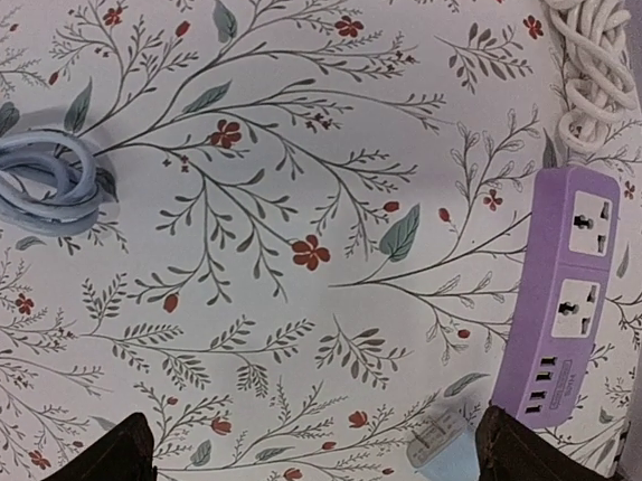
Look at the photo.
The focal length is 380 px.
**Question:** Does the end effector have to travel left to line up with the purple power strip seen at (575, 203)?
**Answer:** no

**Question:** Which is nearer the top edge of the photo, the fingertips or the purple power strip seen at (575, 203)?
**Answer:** the purple power strip seen at (575, 203)

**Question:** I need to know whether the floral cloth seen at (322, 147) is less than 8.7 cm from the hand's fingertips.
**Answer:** no

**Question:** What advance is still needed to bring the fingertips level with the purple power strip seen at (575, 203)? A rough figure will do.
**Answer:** 10 cm

